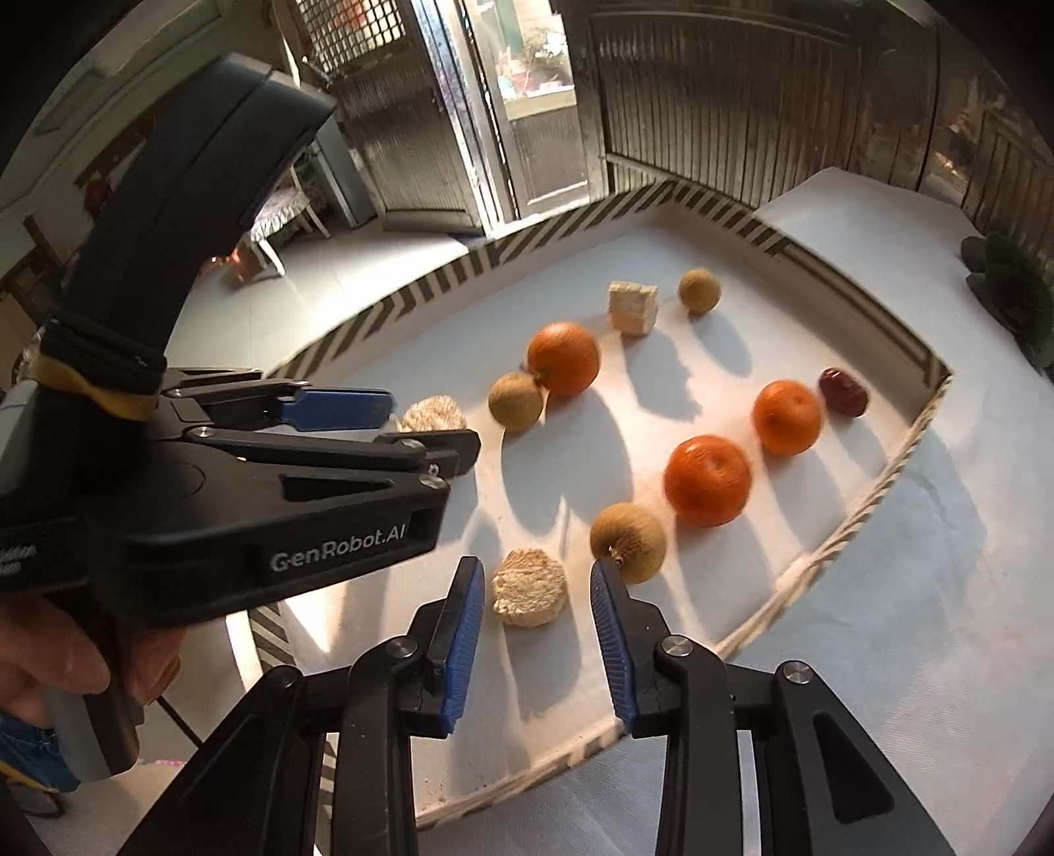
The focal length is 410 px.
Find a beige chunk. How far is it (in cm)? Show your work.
Position in the image: (528, 581)
Opposite edges: (530, 548), (530, 627)
Size in the image = 627 − 548 = 79 px
True size ≈ 2.7 cm
Distance from the camera = focal length × true size / size in the image = 410 × 2.7 / 79 = 14.0 cm
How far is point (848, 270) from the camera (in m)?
0.202
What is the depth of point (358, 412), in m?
0.170
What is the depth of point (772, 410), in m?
0.140
